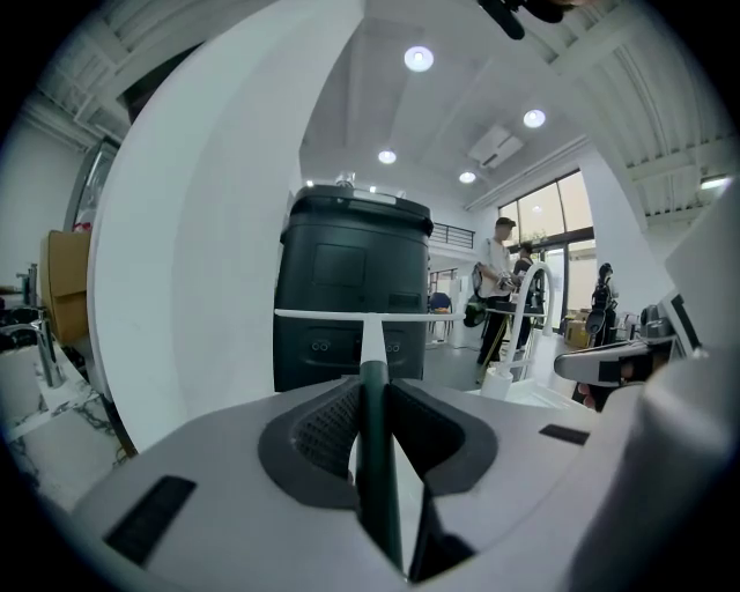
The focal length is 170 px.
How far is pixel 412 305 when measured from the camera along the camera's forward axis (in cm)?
57.3

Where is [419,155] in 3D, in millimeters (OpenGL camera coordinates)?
(1483, 4371, -4568)

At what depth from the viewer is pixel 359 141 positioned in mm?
4259

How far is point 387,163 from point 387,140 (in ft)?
2.552

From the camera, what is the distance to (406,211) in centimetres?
50.1

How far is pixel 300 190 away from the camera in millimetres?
455

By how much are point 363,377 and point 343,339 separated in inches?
16.61

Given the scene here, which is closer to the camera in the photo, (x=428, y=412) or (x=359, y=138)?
(x=428, y=412)

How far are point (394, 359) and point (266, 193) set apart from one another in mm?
557

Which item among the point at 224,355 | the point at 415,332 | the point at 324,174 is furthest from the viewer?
the point at 324,174

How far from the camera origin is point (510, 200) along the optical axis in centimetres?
481.8

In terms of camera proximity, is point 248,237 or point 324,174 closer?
point 248,237

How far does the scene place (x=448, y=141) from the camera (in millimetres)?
3841

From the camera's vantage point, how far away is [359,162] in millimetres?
4824

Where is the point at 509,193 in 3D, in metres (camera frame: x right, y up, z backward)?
(4.697, 3.438, -4.582)

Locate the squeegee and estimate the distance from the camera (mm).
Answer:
[374,452], 80 mm

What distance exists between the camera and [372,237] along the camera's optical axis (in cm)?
52.7

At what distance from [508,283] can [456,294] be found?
15.909 ft
